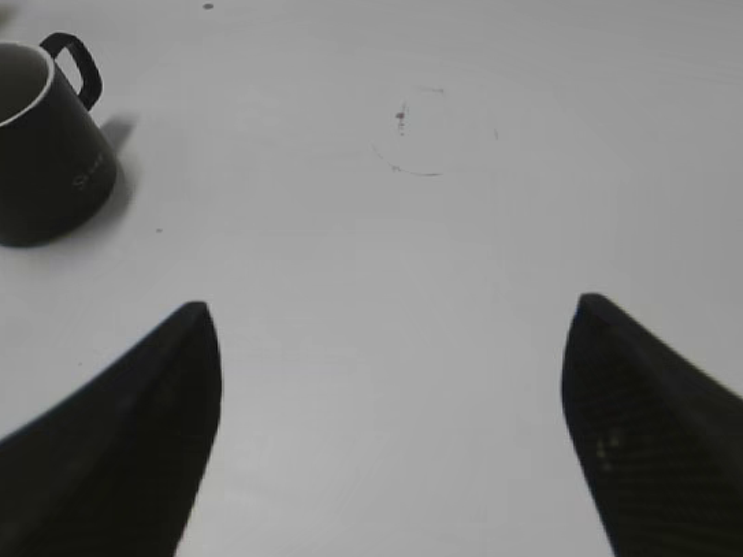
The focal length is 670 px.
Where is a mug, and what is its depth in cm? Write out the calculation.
Pixel: (38, 163)
Edges: (40, 45), (40, 242)
Size in pixels = 242 − 45 = 197 px
True size ≈ 11.3 cm
Depth = focal length × true size ÷ size in pixels = 670 × 11.3 ÷ 197 = 38.4 cm
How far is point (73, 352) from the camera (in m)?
0.360
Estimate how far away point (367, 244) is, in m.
0.400
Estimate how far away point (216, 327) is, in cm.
36.7
